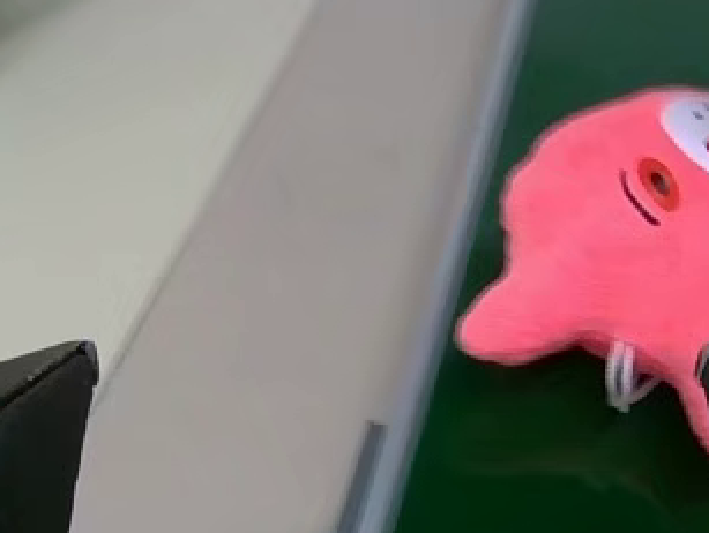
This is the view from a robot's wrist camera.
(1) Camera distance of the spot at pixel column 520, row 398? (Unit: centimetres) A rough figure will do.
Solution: It's about 24 cm away.
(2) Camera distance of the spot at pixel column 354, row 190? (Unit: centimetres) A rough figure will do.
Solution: It's about 42 cm away.
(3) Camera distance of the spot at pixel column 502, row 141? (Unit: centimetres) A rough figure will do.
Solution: It's about 32 cm away.
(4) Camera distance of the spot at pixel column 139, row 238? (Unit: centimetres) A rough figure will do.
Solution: It's about 40 cm away.
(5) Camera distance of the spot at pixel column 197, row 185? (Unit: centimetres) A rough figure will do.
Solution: It's about 43 cm away.
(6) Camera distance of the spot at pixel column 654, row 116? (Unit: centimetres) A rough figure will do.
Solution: It's about 24 cm away.
